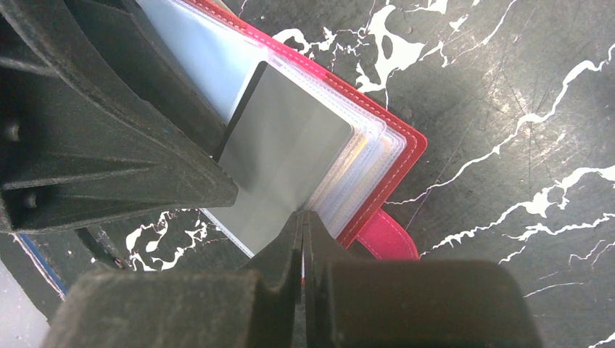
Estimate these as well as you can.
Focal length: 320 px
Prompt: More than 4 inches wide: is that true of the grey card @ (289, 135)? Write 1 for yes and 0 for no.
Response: 0

